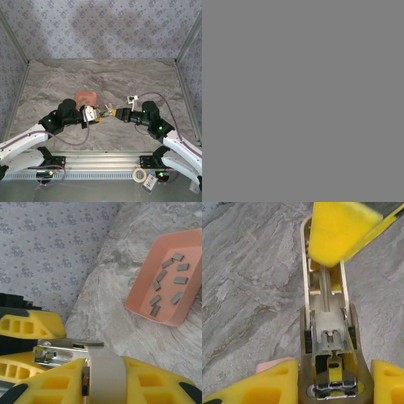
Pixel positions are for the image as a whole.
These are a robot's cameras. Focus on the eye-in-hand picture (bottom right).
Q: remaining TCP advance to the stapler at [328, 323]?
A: 2.0 cm
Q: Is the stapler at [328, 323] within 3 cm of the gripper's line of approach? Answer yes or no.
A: yes
